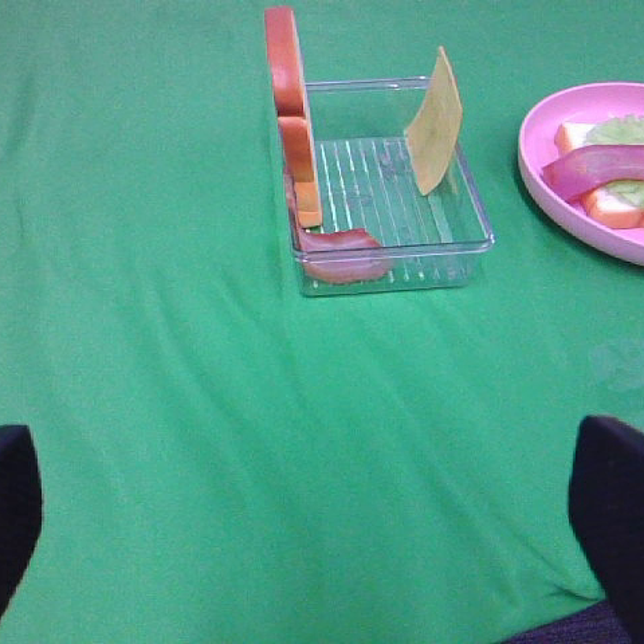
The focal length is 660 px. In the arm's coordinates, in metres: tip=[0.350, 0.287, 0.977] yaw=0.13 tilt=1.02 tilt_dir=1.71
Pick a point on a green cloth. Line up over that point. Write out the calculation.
Green cloth: pixel (278, 466)
Where the gripper would land: below the image
Error right in the image ≈ -0.009 m
Error up in the image ≈ 0.106 m
Image right, in the arm's axes = (cos(yaw), sin(yaw)) = (cos(0.13), sin(0.13)) = (0.992, 0.130)
Image up, in the arm's axes = (-sin(yaw), cos(yaw)) = (-0.130, 0.992)
Move = error right × image right + error up × image up = -0.009 × (0.992, 0.130) + 0.106 × (-0.130, 0.992) = (-0.023, 0.104) m
Goal = tip + move = (0.350, 0.287) + (-0.023, 0.104) = (0.327, 0.391) m
Distance to move = √((-0.023)² + 0.104²) = 0.107 m
Already lined up (within 0.02 m)? 0.107 ≥ 0.02, so no
